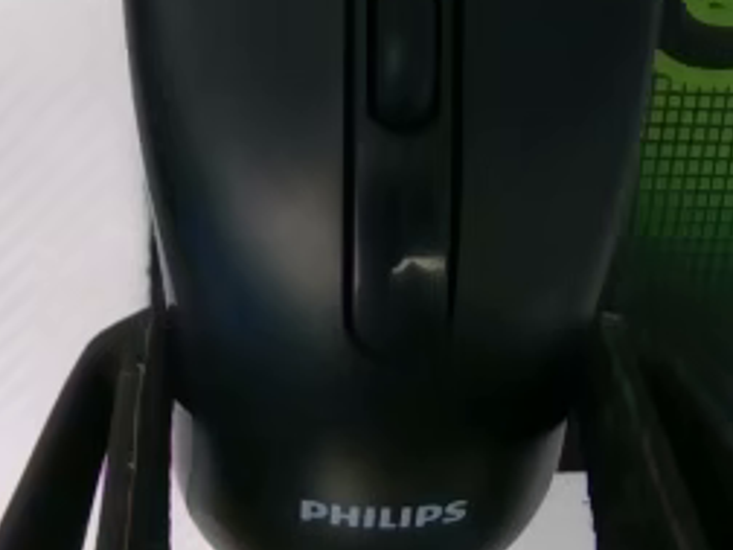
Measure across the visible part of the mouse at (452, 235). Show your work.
Real size ≈ 5.2 cm
Opposite edges: (158, 235), (618, 235)
Apparent size = 618 - 158 = 460 px
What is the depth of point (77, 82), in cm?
19.3
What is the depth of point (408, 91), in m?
0.095
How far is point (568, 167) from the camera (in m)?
0.101
